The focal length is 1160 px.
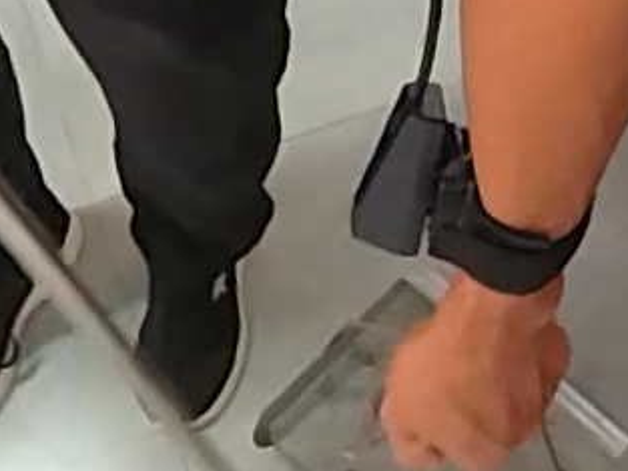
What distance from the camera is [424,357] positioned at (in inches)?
20.48

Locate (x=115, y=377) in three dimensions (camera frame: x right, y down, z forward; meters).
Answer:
(-0.195, 0.140, 1.159)

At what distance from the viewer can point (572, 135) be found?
0.41m

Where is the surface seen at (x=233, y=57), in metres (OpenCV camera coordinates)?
(-0.043, -0.096, 0.625)

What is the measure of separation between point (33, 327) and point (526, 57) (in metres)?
0.88

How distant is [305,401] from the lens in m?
1.11

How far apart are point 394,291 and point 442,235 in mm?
602

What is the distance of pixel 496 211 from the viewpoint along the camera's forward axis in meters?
0.45

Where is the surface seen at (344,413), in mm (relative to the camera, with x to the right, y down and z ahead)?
(29, 172, 1119)

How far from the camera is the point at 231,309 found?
1169mm

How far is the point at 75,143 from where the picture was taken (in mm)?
1265

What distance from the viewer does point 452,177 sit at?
46.5 centimetres

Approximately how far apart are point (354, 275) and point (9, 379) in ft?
1.20

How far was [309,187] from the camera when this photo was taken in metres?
1.14

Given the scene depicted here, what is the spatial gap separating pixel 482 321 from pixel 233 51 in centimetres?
21.8

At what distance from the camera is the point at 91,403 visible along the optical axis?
1156 mm

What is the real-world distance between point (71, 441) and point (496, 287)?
0.77 meters

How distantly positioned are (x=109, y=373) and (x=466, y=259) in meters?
0.75
